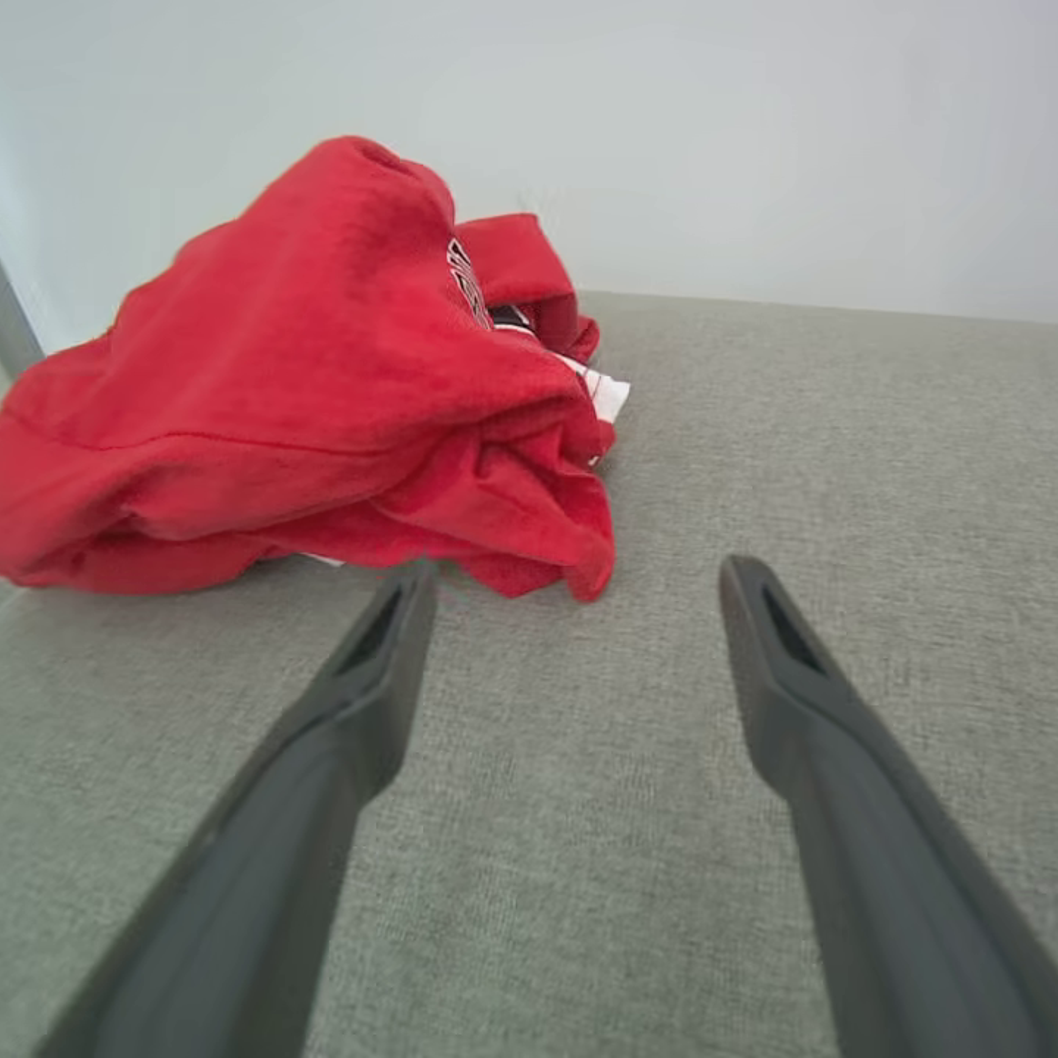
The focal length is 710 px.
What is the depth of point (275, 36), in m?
0.58
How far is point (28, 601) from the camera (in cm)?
25.3
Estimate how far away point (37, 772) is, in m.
0.20
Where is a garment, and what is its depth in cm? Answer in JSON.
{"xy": [287, 382], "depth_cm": 17.2}
